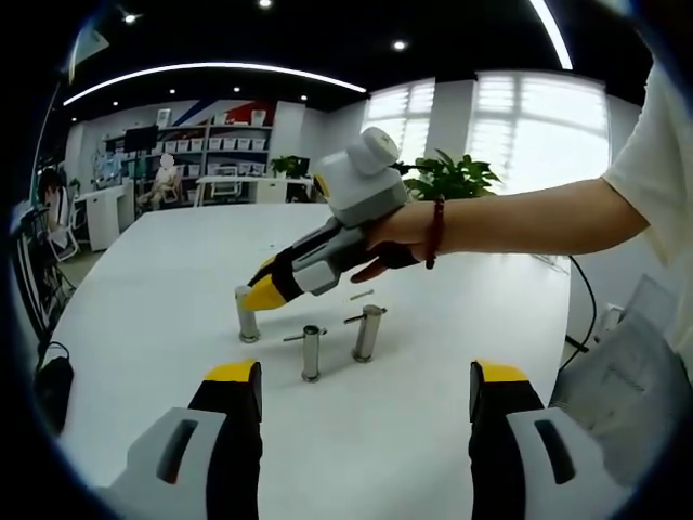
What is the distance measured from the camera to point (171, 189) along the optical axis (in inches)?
107.99

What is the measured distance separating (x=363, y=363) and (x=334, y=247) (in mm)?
134

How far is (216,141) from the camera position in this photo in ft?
11.701

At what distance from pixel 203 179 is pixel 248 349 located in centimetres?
313.8

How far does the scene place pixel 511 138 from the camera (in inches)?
72.52

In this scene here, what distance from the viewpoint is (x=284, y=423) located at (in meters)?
0.151

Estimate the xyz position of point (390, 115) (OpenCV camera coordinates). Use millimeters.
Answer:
(488, -2566, 3323)

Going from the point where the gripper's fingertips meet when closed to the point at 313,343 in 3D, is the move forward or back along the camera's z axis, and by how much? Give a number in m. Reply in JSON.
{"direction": "forward", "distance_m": 0.068}

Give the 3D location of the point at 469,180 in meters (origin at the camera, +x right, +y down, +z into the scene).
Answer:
(0.416, -0.326, 0.777)

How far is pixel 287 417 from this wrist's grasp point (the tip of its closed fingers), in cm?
10.7

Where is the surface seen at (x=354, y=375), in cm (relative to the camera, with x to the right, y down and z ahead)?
(-0.8, 11.4, 21.8)

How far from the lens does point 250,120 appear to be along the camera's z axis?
12.632 feet

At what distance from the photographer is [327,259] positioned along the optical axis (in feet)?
0.618

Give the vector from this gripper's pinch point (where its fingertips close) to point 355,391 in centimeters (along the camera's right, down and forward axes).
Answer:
(-1.0, 6.4, 8.3)

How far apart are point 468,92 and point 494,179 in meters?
2.444

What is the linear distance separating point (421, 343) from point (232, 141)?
5.246 meters

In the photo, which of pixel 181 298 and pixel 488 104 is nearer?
pixel 181 298

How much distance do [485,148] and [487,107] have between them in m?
0.576

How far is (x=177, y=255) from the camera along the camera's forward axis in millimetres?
378

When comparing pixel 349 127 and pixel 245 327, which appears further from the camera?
pixel 349 127

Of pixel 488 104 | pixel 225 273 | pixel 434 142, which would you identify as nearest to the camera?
pixel 225 273

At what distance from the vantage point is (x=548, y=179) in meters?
1.610

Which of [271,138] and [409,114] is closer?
[409,114]

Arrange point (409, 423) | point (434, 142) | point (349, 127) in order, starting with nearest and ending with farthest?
1. point (409, 423)
2. point (434, 142)
3. point (349, 127)

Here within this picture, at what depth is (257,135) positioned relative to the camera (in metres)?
4.046

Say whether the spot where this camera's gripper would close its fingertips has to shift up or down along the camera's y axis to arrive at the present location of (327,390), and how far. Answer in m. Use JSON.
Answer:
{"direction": "down", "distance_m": 0.062}

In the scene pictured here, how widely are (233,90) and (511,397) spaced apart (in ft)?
19.698
